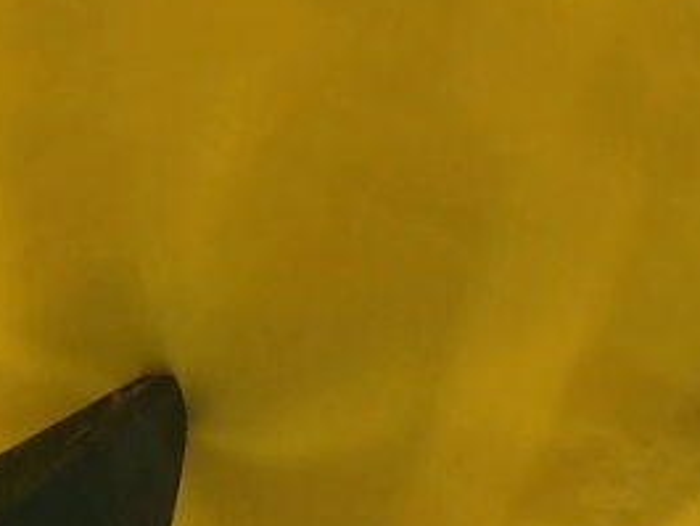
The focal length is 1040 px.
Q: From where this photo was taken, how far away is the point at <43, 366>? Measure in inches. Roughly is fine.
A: Roughly 6 in.
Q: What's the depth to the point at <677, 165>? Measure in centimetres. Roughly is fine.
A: Roughly 13 cm.
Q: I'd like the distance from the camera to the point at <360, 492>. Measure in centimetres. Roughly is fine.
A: Roughly 16 cm.
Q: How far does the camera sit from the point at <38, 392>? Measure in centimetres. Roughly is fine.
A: Roughly 16 cm.
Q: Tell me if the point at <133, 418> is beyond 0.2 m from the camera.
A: No.
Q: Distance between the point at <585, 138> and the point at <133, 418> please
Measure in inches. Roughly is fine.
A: Roughly 3 in.
